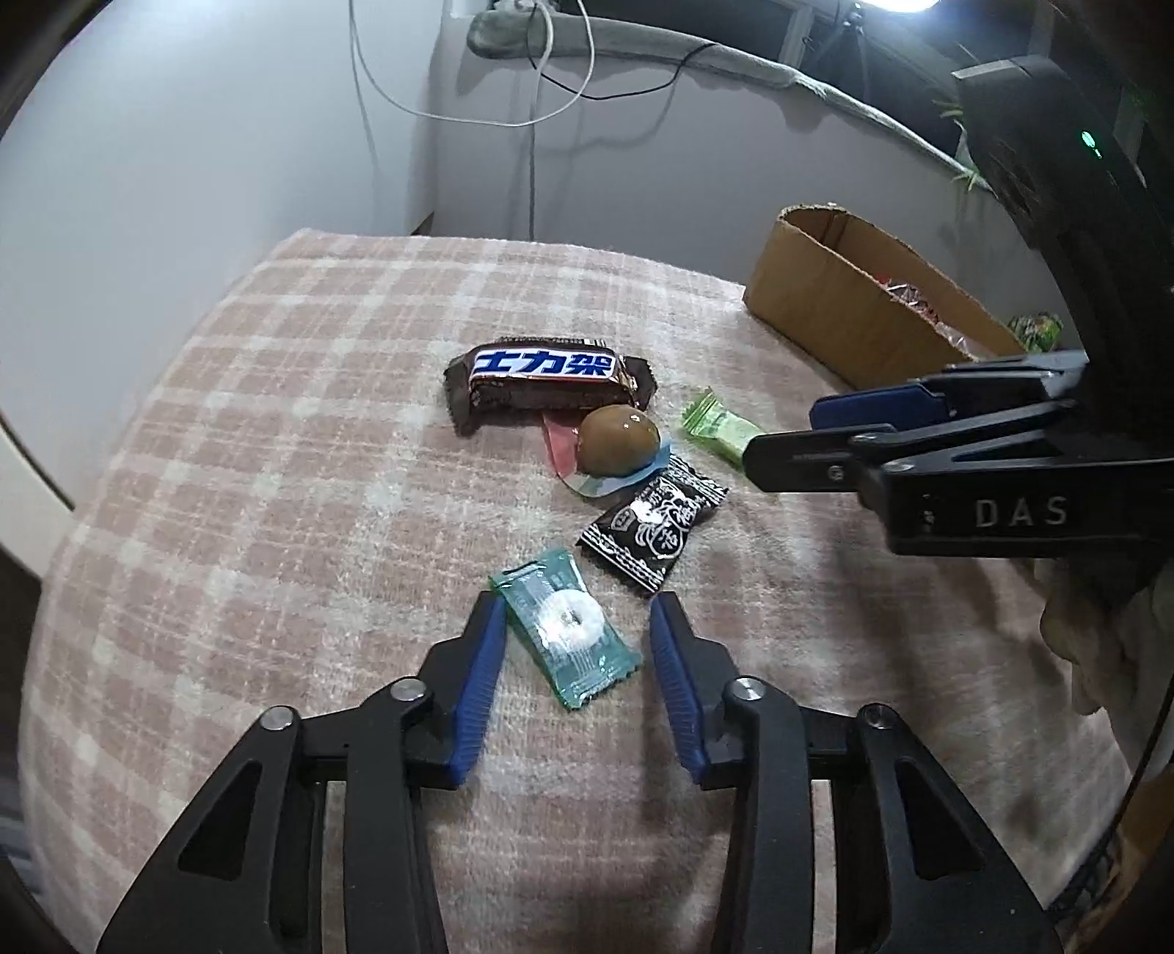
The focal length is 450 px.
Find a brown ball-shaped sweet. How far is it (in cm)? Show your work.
Pixel: (617, 435)
Edges: (578, 440), (660, 440)
Apparent size = 660 - 578 = 82 px
Real size ~ 2.8 cm
Depth = focal length * real size / apparent size = 450 * 2.8 / 82 = 15.4 cm
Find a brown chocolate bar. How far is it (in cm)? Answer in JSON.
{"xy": [511, 372], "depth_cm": 15.2}
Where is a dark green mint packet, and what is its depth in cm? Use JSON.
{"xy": [569, 634], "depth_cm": 11.4}
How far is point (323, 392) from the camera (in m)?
0.157
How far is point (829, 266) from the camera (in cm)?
17.7
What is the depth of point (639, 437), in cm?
14.7
